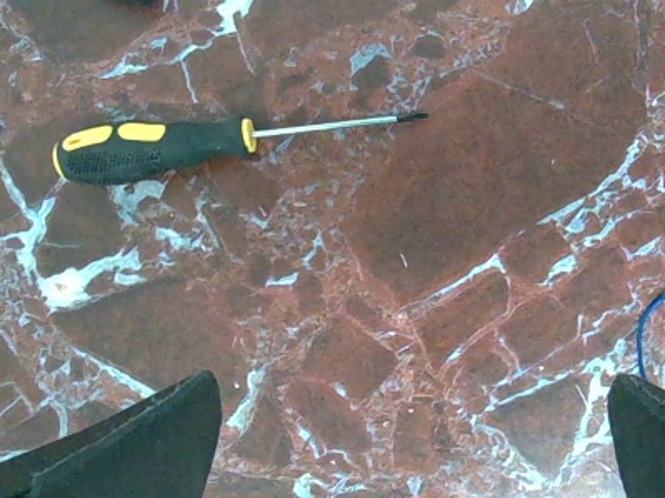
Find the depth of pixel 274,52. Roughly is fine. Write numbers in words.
thirty centimetres
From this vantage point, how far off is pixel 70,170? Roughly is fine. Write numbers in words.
twenty-nine centimetres
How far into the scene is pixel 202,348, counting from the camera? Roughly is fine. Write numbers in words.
thirty centimetres
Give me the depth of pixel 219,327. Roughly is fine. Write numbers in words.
thirty centimetres
